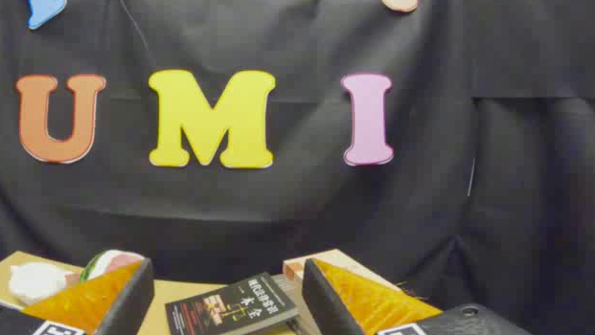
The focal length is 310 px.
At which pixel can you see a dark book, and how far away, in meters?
[227,311], 0.566 meters

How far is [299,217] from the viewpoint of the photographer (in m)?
0.907

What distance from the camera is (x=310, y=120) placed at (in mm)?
882

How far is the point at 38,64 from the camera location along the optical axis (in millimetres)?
662

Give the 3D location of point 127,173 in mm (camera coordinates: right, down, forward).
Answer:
(-477, 33, 787)

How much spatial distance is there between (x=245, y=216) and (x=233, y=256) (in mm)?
154

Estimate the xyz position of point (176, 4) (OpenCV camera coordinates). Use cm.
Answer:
(-34.5, -55.4, 74.3)

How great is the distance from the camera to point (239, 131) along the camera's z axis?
84.5 cm

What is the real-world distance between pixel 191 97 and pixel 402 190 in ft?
2.413

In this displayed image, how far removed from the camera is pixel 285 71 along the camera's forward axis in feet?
2.793

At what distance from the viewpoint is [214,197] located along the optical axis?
848 millimetres

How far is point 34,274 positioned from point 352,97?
39.87 inches

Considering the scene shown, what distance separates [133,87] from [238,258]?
65.9 centimetres

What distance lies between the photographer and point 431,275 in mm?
1040

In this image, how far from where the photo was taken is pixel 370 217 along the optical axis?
0.966m

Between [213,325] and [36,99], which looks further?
[36,99]

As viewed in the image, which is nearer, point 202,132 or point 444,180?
point 202,132

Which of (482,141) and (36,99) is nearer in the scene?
(36,99)
